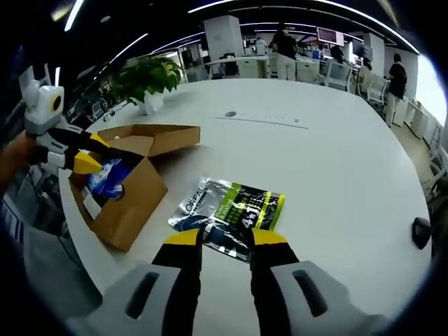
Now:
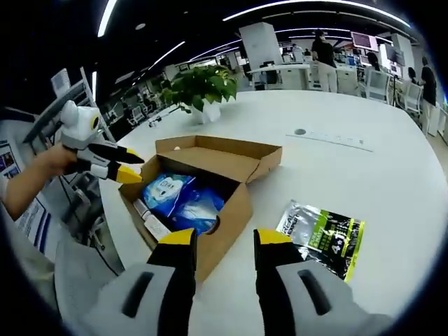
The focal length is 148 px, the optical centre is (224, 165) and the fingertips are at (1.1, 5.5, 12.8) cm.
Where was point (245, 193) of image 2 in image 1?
[149, 166]
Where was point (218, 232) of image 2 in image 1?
[124, 198]
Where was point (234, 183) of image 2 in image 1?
[141, 157]
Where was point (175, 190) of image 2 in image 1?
[107, 172]
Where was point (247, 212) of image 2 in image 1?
[157, 185]
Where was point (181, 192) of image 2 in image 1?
[109, 173]
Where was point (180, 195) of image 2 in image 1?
[109, 175]
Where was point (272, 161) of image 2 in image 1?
[183, 139]
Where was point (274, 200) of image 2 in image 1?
[190, 176]
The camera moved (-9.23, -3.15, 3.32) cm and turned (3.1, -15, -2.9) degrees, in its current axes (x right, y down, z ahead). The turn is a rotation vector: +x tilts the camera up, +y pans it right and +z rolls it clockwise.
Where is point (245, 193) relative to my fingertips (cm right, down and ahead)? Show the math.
Same point in image 1: (149, 166)
Lens distortion: too large to triangulate
Depth ~ 21.4 cm
Right of the camera = (x - centre x) * depth / focal length = (245 - 224) * 21.4 / 148 = 3.0 cm
Down from the camera = (y - centre y) * depth / focal length = (193 - 165) * 21.4 / 148 = 4.0 cm
Offset = (right, down, depth) - fingertips = (3.0, 4.0, 21.4) - (1.1, 5.5, 12.8) = (1.9, -1.5, 8.6) cm
Would closing now pinch that exact spot? no
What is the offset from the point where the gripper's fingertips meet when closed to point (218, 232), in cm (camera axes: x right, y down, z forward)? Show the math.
Same point in image 1: (124, 198)
Lens distortion: too large to triangulate
Depth ~ 17.9 cm
Right of the camera ~ -0.9 cm
Down from the camera ~ 8.7 cm
Offset = (right, down, depth) - fingertips = (-0.9, 8.7, 17.9) - (1.1, 5.5, 12.8) = (-2.0, 3.2, 5.1) cm
Would closing now pinch that exact spot? no
